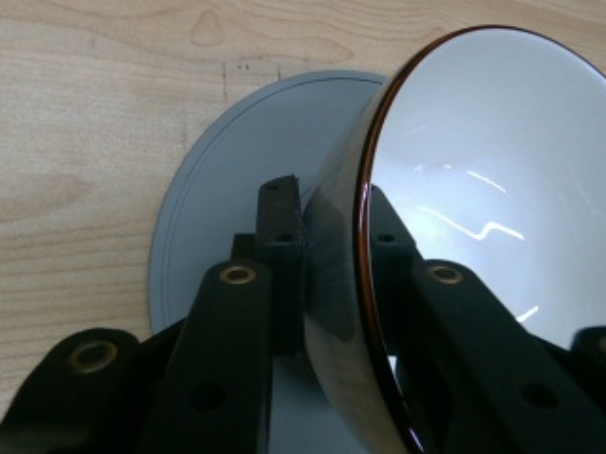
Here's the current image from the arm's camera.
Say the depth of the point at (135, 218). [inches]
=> 4.9 inches, roughly.
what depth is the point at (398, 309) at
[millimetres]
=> 82 millimetres or so.
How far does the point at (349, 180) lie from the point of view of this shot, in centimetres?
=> 9.0 centimetres from the camera.
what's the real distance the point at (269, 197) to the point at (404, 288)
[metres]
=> Somewhere around 0.041 metres.
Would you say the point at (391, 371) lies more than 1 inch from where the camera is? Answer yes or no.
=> Yes
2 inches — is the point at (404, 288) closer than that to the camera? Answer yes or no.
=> No
